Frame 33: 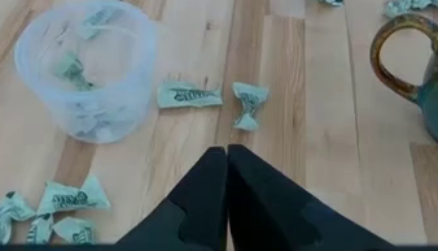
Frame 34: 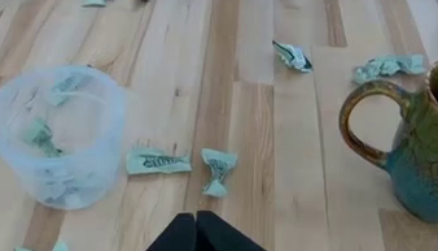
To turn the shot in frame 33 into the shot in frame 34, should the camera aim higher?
yes

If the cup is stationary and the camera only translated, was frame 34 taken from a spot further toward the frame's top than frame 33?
yes

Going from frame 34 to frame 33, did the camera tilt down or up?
down

